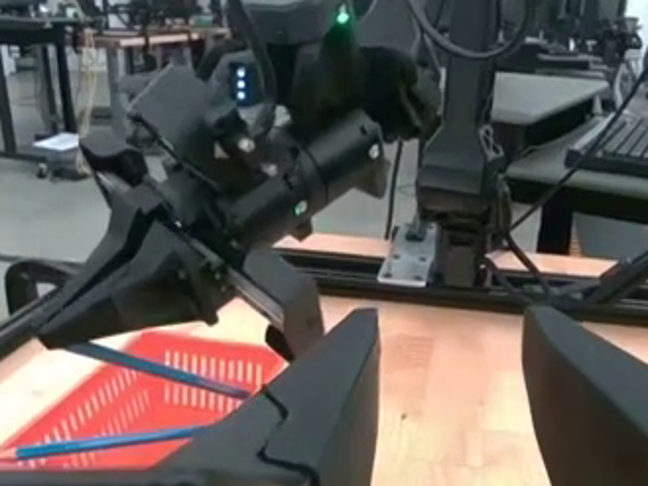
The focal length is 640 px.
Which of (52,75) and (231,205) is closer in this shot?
(231,205)

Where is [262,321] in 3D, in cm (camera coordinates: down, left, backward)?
(7.5, 5.6, -61.9)

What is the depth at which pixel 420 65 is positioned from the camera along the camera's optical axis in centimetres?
40.0

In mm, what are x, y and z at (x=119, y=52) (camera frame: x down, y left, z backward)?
(-1353, 1430, -4658)

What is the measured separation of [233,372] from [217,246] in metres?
0.164

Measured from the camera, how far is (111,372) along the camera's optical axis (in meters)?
0.454

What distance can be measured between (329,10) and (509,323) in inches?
15.32

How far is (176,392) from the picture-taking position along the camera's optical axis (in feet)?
1.576

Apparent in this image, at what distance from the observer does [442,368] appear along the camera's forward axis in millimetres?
534

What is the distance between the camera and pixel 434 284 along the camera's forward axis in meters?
0.653

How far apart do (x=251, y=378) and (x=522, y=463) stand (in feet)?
0.643

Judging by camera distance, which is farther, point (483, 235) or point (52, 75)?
point (52, 75)

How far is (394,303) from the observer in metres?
0.649

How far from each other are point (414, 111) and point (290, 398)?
0.345 metres

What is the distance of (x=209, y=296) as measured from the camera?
330mm

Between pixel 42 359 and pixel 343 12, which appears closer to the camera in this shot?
pixel 343 12

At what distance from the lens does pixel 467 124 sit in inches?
22.71
